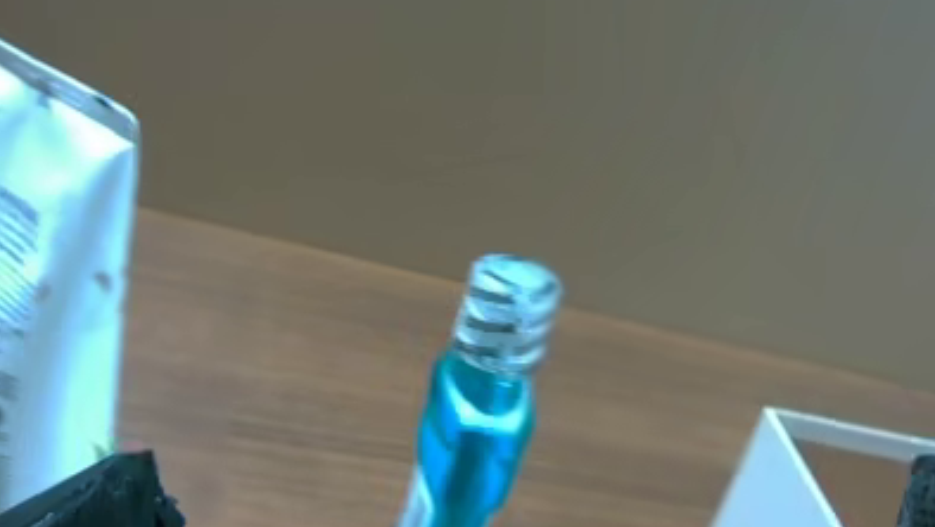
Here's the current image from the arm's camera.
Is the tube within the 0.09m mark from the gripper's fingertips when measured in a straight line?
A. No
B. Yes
A
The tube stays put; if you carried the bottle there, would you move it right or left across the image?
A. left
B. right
A
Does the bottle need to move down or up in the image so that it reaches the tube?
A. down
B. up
B
